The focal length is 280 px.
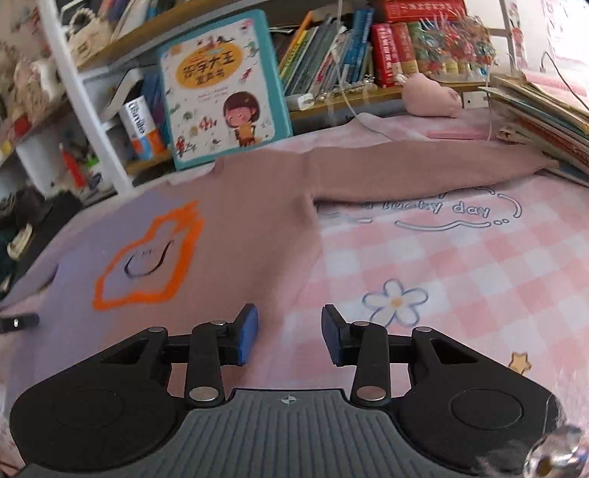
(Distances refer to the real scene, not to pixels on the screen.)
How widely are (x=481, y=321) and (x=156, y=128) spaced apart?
2.236 feet

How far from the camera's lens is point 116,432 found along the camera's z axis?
0.04 m

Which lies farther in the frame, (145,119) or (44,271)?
(145,119)

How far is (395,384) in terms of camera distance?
13.1 centimetres

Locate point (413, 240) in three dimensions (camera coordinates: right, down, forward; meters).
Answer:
(0.097, 0.001, 0.218)

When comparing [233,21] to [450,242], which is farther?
[233,21]

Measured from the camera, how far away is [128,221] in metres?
0.40

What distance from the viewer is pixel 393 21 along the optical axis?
17.62 inches

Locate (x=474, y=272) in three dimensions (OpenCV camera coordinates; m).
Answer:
(0.130, 0.024, 0.175)

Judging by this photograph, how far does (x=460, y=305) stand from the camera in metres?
0.16

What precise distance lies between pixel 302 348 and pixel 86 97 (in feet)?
2.18

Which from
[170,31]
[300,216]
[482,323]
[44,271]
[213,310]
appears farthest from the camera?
[170,31]

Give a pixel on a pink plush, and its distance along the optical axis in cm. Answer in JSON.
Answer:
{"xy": [430, 100], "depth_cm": 40.6}

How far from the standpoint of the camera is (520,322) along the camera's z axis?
5.22 inches

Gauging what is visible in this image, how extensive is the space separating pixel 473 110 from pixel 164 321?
1.937 ft

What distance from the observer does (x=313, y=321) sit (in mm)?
186

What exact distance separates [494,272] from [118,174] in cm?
70.4

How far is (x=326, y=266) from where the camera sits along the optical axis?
22.4 cm

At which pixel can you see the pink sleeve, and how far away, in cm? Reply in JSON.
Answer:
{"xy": [417, 169], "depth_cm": 28.4}
